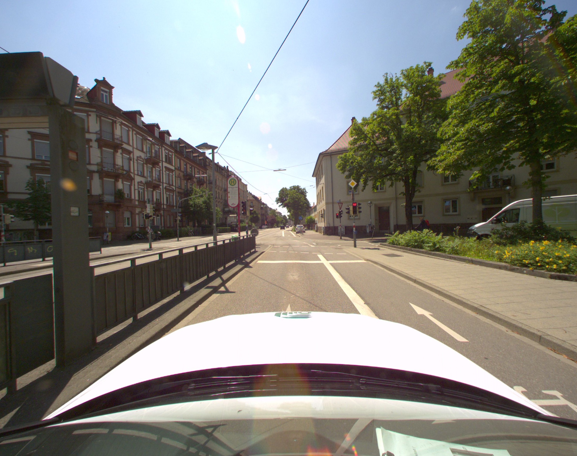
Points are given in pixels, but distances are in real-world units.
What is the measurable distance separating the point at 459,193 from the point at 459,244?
15135mm

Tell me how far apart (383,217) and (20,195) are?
128 feet

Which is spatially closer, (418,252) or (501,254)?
(501,254)

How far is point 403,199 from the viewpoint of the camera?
24804 millimetres

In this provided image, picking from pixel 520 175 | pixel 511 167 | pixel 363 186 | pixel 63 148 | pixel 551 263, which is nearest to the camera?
pixel 63 148

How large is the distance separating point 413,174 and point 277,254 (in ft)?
53.5

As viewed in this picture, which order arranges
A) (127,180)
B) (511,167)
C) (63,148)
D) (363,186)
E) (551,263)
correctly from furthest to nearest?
(127,180), (363,186), (511,167), (551,263), (63,148)

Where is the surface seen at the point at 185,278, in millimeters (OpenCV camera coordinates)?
(-2294, 1108, 5081)

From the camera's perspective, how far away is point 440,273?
6293 mm

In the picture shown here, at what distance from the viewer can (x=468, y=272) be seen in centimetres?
614

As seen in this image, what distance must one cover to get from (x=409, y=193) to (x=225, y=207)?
2209 inches

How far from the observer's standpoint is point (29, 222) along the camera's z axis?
78.5ft

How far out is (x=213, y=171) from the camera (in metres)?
7.29

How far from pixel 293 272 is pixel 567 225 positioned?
41.8 ft

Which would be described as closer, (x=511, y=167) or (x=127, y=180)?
(x=511, y=167)

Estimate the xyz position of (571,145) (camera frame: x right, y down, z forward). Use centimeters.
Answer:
(856, -246, 674)

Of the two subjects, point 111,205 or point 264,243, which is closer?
point 264,243

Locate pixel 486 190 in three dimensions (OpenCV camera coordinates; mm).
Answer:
(17661, -3266, 20029)

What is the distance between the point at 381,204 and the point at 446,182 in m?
6.46

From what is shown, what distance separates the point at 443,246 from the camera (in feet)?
29.1

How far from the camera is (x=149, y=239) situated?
2896 cm

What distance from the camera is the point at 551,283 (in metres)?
4.73

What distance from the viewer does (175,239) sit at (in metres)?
32.3
